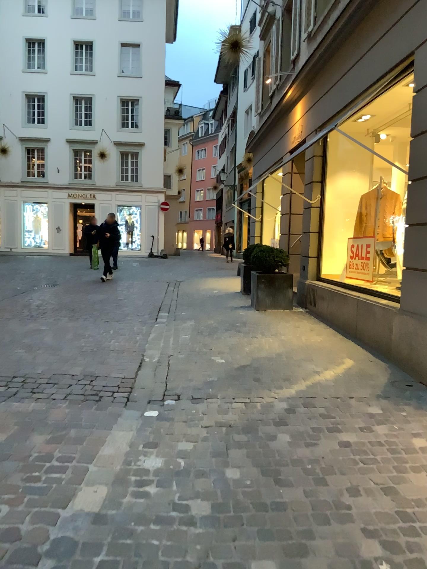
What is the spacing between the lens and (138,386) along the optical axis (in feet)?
12.3

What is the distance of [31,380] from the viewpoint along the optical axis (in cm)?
377

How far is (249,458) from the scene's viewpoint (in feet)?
8.64

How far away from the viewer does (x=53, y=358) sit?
173 inches

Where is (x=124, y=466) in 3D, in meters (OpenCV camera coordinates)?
(-0.46, 0.99, 2.49)

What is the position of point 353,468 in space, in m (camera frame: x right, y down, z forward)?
(0.74, 1.00, 2.49)

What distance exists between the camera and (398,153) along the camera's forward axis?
4414 mm

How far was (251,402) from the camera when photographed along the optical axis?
349 centimetres

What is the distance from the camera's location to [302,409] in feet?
11.0

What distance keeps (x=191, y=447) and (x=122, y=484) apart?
55cm

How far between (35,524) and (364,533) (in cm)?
137

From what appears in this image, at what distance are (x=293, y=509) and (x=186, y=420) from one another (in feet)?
3.75

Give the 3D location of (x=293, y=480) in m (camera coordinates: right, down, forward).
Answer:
(0.41, 1.02, 2.39)

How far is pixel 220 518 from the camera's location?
2.07 meters

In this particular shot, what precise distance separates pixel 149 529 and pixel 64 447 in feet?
2.92

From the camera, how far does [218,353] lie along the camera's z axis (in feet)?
15.7
